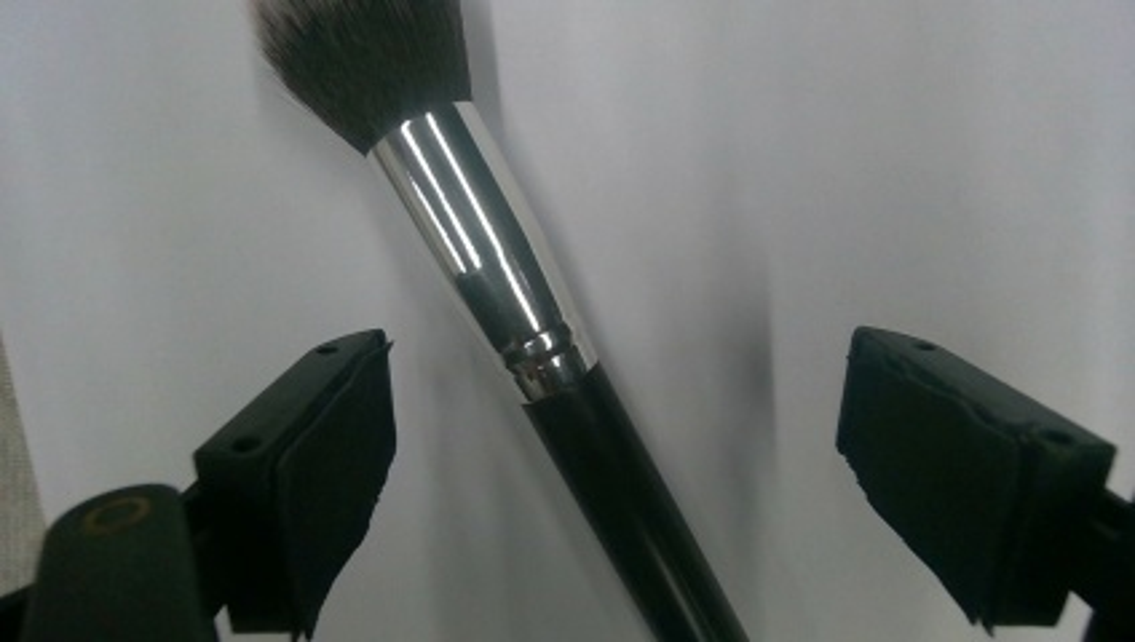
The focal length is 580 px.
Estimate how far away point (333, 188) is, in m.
0.111
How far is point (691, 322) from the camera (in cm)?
11.5
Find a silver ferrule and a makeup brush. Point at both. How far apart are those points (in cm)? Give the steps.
Silver ferrule: at (440, 159), depth ≈ 9.7 cm
Makeup brush: at (365, 57), depth ≈ 9.2 cm
Offset in the image plane ≈ 1.8 cm
Depth offset = 9.7 - 9.2 = 0.5 cm
Total distance = √(offset in the image plane² + depth offset²) = √(1.8² + 0.5²) = 1.9 cm
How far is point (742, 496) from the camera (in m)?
0.121
